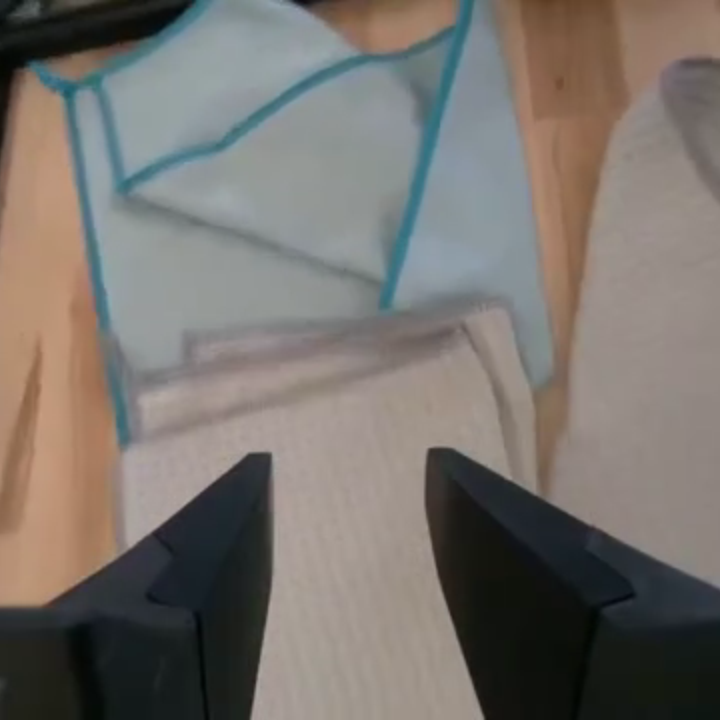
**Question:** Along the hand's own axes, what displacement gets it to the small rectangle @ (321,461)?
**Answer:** The fingertips will meet the small rectangle @ (321,461) after a gripper-frame move of 0.005 metres to the right, 0.088 metres down and 0.171 metres forward.

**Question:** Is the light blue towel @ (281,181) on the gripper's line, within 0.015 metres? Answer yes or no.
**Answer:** no

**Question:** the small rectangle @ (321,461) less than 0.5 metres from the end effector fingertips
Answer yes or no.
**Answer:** yes

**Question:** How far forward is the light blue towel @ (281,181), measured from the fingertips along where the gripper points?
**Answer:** Moving straight along its axis, the tool tip reaches the level of the light blue towel @ (281,181) after 0.259 metres.

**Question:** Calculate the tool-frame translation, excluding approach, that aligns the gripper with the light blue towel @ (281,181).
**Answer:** The alignment correction needed for the light blue towel @ (281,181) in the gripper frame is 0.014 metres to the left and 0.031 metres up.

